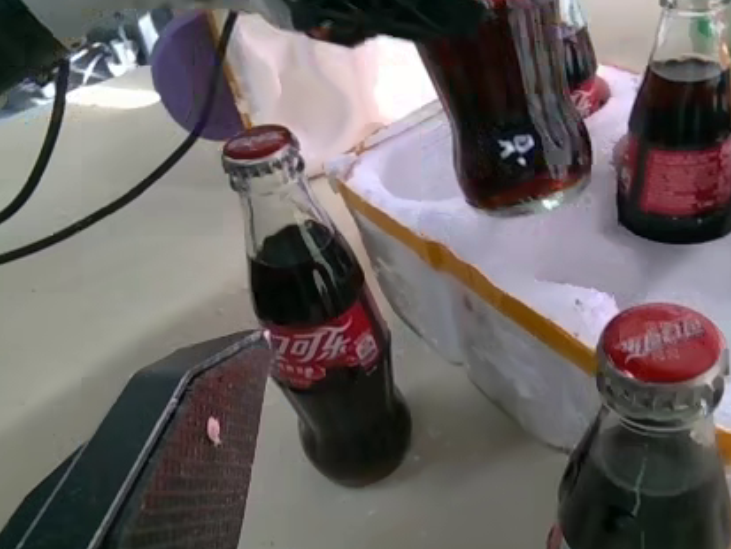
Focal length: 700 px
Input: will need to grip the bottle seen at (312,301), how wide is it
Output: 1.8 in.
